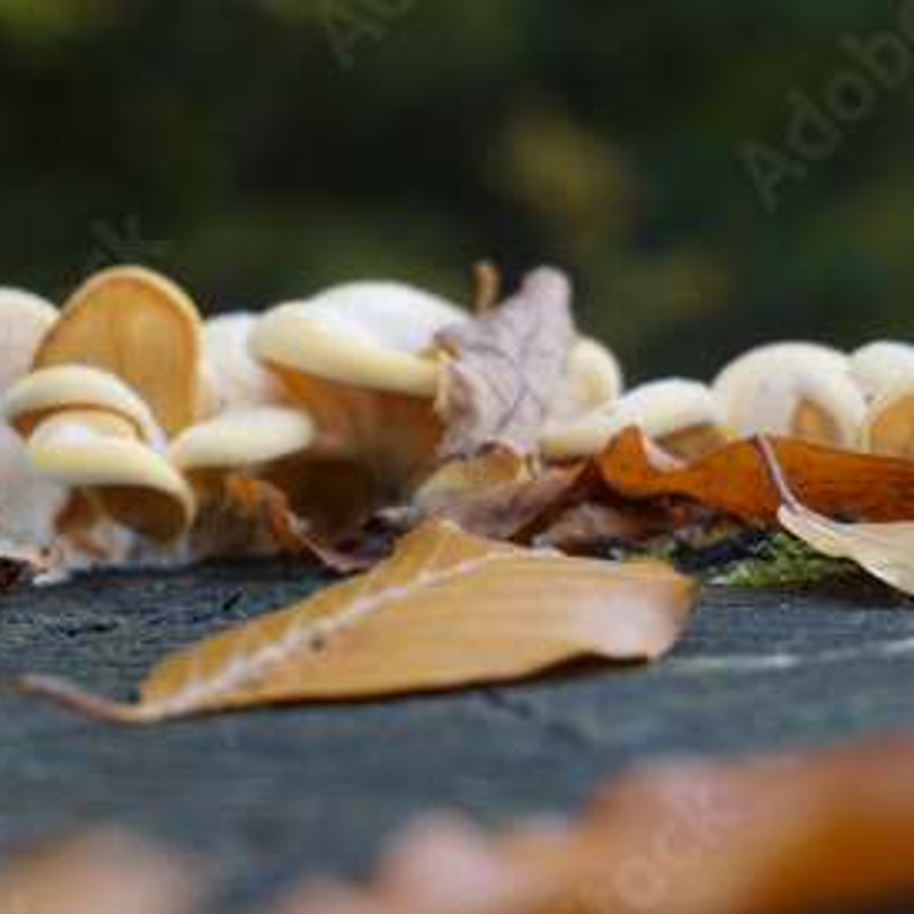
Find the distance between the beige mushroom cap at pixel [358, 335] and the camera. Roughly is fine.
approximately 12 inches

